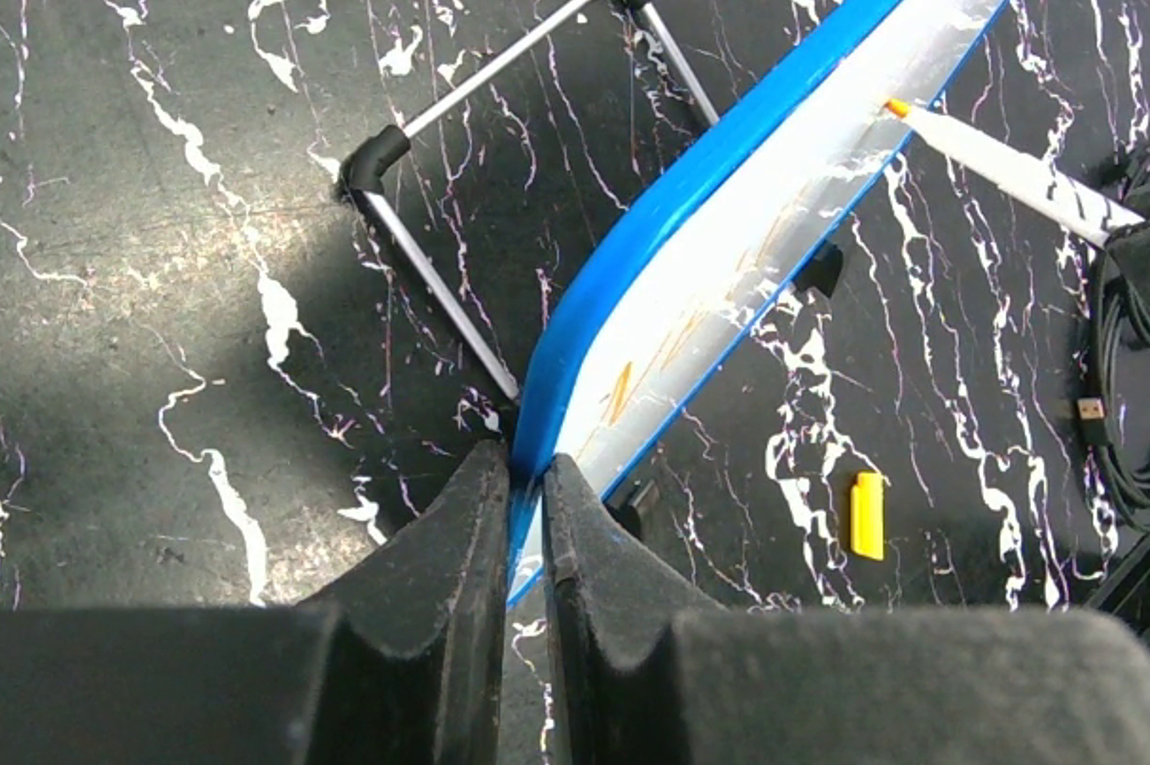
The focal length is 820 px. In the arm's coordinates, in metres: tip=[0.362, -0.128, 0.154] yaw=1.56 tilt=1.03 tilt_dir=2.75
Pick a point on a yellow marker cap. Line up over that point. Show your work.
Yellow marker cap: at (872, 483)
Where the gripper would land: (308, 432)
Error right in the image ≈ 0.274 m
Error up in the image ≈ -0.030 m
Image right, in the arm's axes = (cos(yaw), sin(yaw)) = (cos(1.56), sin(1.56)) = (0.011, 1.000)
Image up, in the arm's axes = (-sin(yaw), cos(yaw)) = (-1.000, 0.011)
Move = error right * image right + error up * image up = 0.274 * (0.011, 1.000) + (-0.030) * (-1.000, 0.011) = (0.033, 0.274) m
Goal = tip + move = (0.362, -0.128) + (0.033, 0.274) = (0.395, 0.146) m
Distance to move = sqrt(0.033^2 + 0.274^2) = 0.276 m
Lined up to begin with (within 0.02 m)? 0.276 >= 0.02, so no
